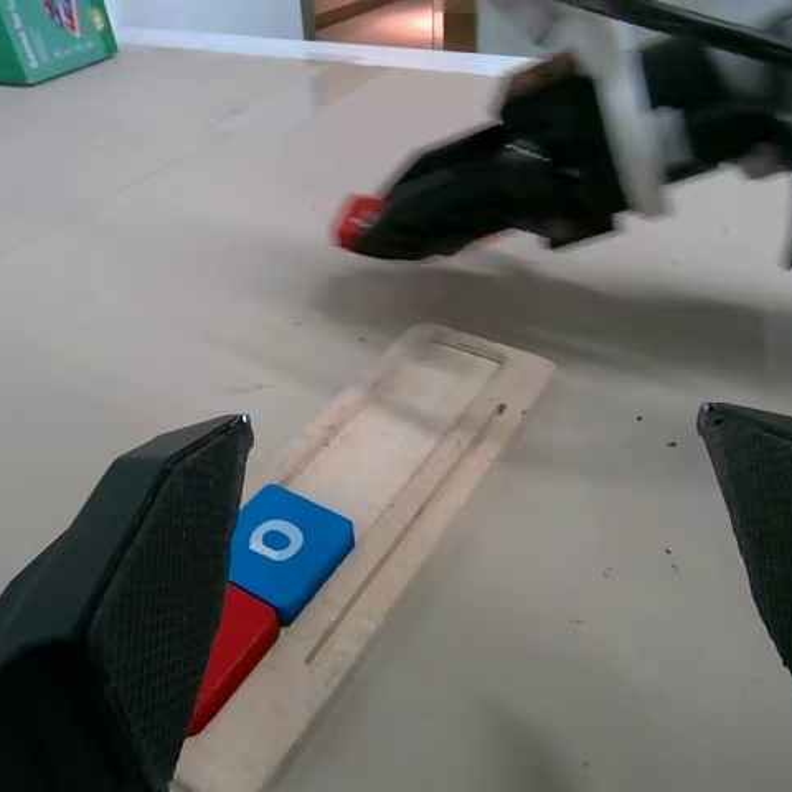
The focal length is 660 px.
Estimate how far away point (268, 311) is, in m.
0.273
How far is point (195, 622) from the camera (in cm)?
7.7
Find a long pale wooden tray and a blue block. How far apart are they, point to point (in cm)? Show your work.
Long pale wooden tray: pixel (396, 454), depth ≈ 20.5 cm
Blue block: pixel (291, 543), depth ≈ 16.6 cm
Offset in the image plane ≈ 3.2 cm
Depth offset = 20.5 - 16.6 = 3.9 cm
Distance = sqrt(offset in the image plane^2 + depth offset^2) = sqrt(3.2^2 + 3.9^2) = 5.0 cm
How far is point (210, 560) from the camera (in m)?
0.083
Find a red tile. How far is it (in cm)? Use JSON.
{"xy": [246, 636], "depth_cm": 14.6}
